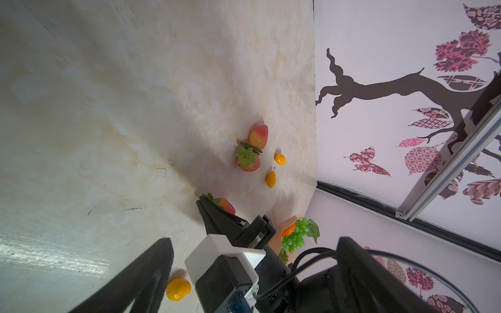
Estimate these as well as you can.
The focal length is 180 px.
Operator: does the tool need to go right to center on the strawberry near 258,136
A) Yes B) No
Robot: A
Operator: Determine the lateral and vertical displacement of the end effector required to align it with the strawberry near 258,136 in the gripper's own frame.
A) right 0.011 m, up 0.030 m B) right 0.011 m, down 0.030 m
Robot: B
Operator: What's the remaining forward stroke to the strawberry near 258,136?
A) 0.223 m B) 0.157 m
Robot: A
